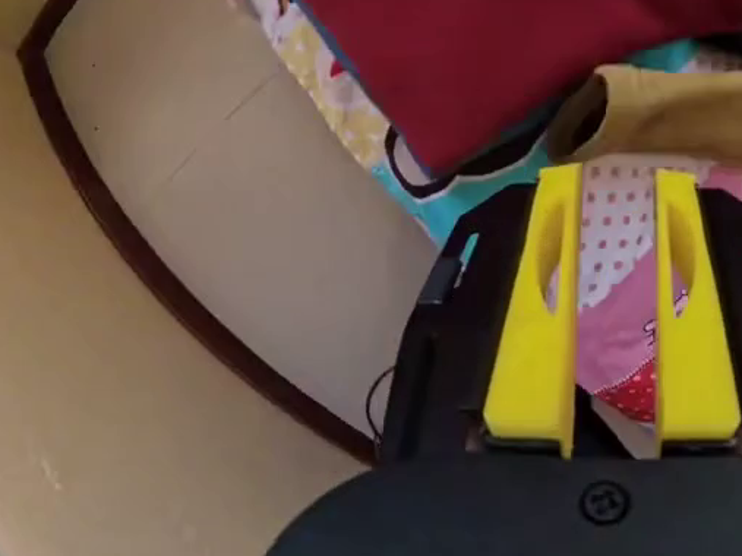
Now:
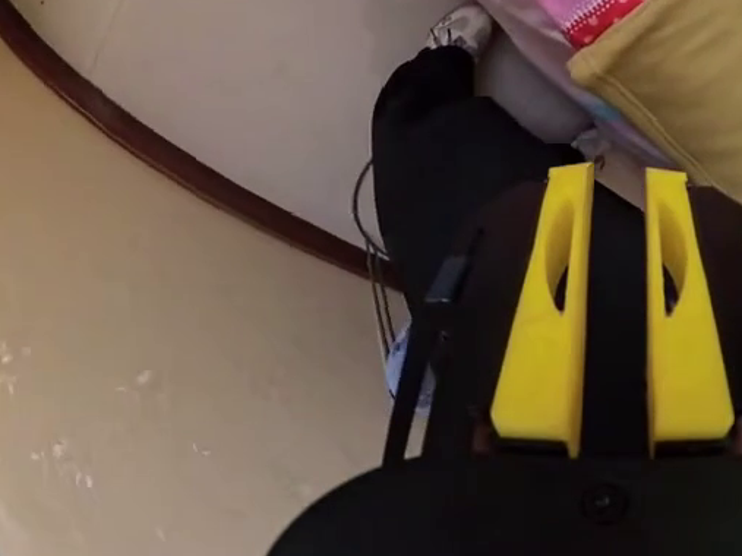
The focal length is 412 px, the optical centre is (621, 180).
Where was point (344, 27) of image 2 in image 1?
[378, 257]
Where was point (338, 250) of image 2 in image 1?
[348, 437]
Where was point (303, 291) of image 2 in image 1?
[316, 475]
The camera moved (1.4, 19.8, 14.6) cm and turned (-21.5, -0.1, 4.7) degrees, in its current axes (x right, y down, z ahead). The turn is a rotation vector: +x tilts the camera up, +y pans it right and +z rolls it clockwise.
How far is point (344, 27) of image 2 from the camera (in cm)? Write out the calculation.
Match in image 1: (378, 257)
Lens distortion: too large to triangulate
Depth by eye ≈ 64.9 cm
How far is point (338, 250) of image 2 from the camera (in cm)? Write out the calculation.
Match in image 1: (348, 437)
Lens distortion: too large to triangulate
Depth by eye ≈ 82.6 cm
